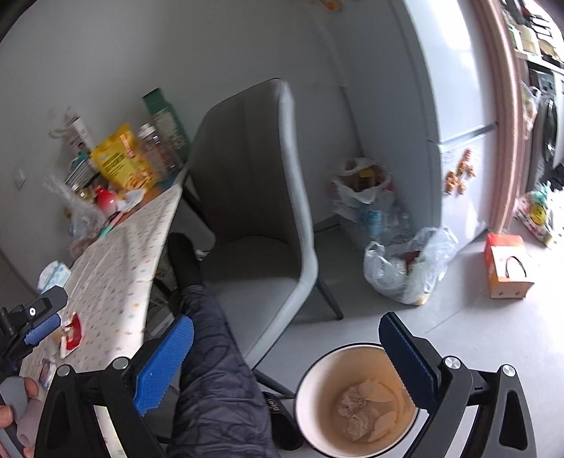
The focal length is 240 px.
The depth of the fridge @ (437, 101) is 48.5 centimetres.
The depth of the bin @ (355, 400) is 46.0 centimetres.
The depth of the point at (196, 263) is 65.7 centimetres.
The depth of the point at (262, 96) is 50.8 centimetres.
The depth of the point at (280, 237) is 72.4 centimetres.
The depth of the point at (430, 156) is 63.3 centimetres.
